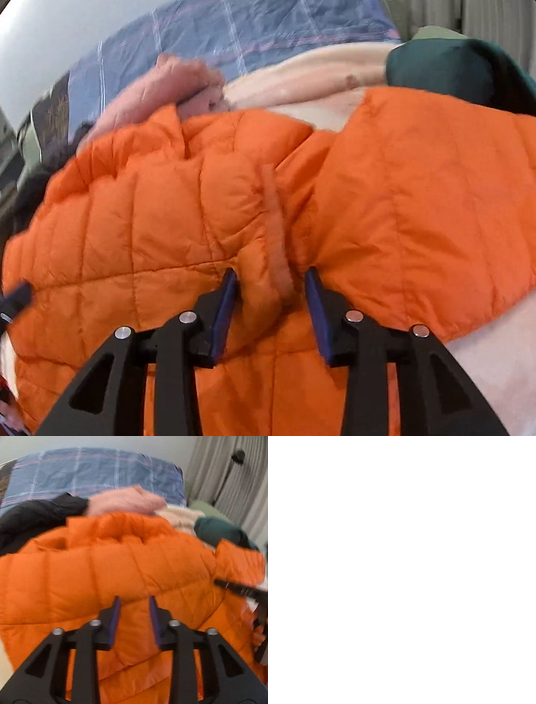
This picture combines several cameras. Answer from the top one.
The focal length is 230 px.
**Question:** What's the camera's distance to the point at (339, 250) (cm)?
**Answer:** Approximately 10.7 centimetres.

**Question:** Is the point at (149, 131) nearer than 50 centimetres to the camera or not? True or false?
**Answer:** True.

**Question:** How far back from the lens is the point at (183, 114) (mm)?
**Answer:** Approximately 233 millimetres.

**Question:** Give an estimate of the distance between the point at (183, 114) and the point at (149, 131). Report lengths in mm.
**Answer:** Approximately 65 millimetres.

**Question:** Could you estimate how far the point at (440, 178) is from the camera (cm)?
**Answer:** Approximately 9.6 centimetres.

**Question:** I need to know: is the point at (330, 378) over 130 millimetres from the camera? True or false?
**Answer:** False.

